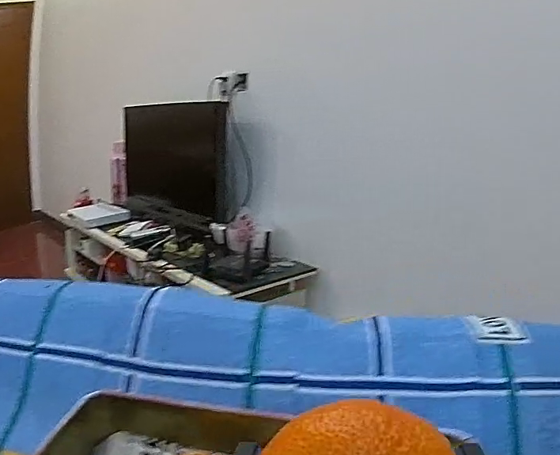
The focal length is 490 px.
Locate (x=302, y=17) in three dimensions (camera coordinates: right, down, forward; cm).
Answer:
(5.2, -72.0, 154.6)

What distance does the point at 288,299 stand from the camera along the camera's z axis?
5.208ft

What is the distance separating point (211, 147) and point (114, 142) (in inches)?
48.10

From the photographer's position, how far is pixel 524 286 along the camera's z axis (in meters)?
1.089

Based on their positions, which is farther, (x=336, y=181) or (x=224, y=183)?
(x=224, y=183)

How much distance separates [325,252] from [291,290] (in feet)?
0.545

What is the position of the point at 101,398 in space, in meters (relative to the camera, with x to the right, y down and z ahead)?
(-0.099, 0.086, 0.238)

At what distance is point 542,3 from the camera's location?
96.3 centimetres

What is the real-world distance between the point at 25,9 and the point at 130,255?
344.2 cm

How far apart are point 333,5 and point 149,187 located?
44.55 inches

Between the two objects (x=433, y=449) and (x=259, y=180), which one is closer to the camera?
(x=433, y=449)

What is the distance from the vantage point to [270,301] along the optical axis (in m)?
1.526

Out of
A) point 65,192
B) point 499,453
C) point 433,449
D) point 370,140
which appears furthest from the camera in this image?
point 65,192

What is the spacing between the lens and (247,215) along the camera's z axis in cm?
178.5

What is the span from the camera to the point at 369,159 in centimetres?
141.1

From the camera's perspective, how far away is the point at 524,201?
1070 millimetres

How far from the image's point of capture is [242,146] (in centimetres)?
182.9

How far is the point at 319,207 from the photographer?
1.579 m

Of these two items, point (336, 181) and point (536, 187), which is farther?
point (336, 181)

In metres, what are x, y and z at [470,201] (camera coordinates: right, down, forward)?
(0.481, -0.079, 1.183)

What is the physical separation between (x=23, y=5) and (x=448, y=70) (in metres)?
4.152

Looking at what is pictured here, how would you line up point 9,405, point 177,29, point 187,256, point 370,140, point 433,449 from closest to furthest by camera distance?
point 433,449, point 9,405, point 370,140, point 187,256, point 177,29

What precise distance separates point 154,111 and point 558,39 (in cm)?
158.2
